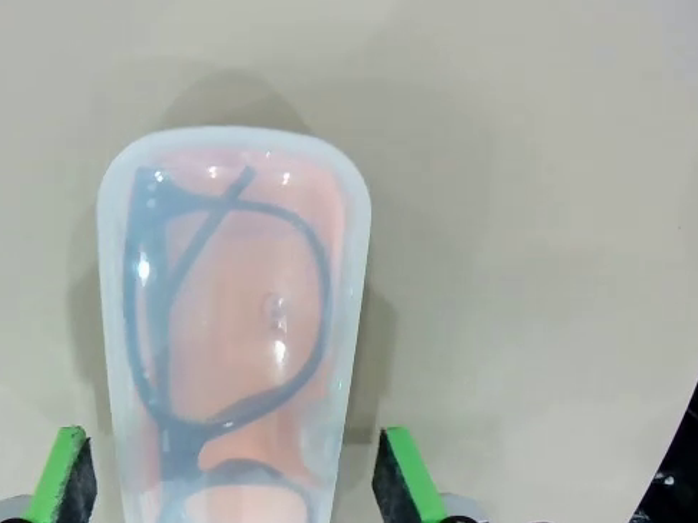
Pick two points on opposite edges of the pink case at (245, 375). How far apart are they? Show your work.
Physical size ≈ 6.8 cm
Endpoints: (108, 375), (350, 375)
Apparent size = 350 − 108 = 242 px
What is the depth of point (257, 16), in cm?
11.3
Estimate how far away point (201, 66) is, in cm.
11.7
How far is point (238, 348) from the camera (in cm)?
13.6
